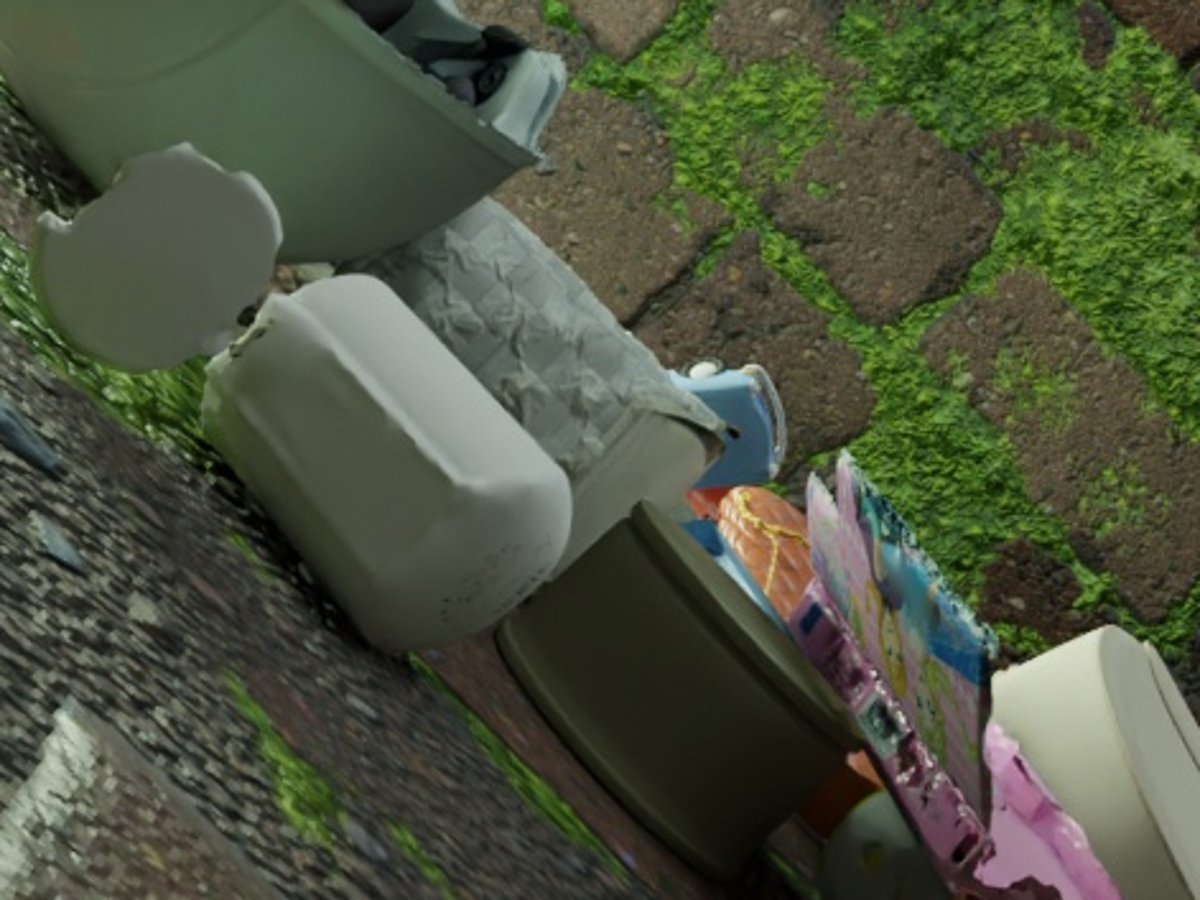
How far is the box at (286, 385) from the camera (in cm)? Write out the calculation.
Opposite edges: (105, 187), (518, 607)
True size ≈ 17.1 cm
Apparent size = √((518 − 105)² + (607 − 187)²) = 589 px
Focal length ≈ 2340 px
Distance = focal length × true size / apparent size = 2340 × 17.1 / 589 = 67.9 cm
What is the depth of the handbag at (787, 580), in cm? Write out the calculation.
Opposite edges: (727, 488), (830, 838)
True size ≈ 18.5 cm
Apparent size = √((830 − 727)² + (838 − 488)²) = 365 px
Distance = focal length × true size / apparent size = 2340 × 18.5 / 365 = 118.6 cm
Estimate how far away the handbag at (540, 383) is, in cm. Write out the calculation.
Opposite edges: (468, 208), (679, 511)
True size ≈ 15.7 cm
Apparent size = √((679 − 468)² + (511 − 208)²) = 369 px
Distance = focal length × true size / apparent size = 2340 × 15.7 / 369 = 99.6 cm
